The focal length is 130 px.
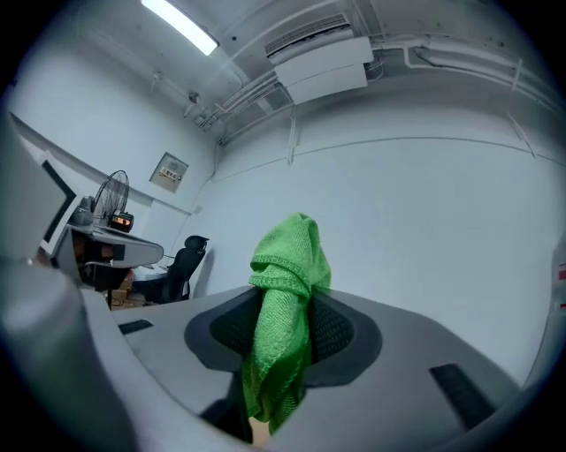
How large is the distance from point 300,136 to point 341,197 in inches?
37.04

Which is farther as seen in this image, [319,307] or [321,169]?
[321,169]

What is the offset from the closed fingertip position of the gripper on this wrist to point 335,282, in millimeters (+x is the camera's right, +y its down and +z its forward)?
(297, 285, 595)

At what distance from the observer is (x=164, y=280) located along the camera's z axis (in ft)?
3.37

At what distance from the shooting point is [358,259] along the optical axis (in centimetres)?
67.8

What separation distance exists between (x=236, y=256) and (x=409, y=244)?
131.6 cm

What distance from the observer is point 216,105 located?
155.5cm

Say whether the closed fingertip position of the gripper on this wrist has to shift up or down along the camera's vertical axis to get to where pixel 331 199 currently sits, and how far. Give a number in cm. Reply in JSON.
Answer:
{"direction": "up", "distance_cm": 21.7}

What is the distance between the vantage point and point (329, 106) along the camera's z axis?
1280 mm

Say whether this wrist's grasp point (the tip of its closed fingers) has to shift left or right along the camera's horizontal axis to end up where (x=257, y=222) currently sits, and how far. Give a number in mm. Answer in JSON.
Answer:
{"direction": "left", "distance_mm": 238}

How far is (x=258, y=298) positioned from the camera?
0.09 m

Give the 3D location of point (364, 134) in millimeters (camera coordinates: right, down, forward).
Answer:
(670, -738, 908)

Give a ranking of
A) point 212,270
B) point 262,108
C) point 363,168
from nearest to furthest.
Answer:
point 363,168
point 212,270
point 262,108

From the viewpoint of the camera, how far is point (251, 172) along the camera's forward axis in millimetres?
1574

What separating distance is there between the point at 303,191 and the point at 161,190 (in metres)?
2.23

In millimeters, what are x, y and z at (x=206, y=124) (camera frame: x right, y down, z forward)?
(-1440, -1810, 1952)

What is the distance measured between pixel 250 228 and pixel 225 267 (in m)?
0.48

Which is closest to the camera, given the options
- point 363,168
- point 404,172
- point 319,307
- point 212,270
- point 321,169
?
point 319,307

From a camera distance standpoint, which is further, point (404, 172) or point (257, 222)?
point (257, 222)

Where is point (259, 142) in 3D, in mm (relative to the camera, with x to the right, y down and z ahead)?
(-360, -1157, 1754)

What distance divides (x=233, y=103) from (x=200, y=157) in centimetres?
113.0

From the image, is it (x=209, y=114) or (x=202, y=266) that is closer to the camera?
(x=202, y=266)

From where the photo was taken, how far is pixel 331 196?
90.2 cm

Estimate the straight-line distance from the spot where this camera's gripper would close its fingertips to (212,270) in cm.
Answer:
157.4

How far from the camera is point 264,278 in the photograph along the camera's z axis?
0.289 ft

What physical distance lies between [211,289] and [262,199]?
1116mm

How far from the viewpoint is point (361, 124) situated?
958 mm
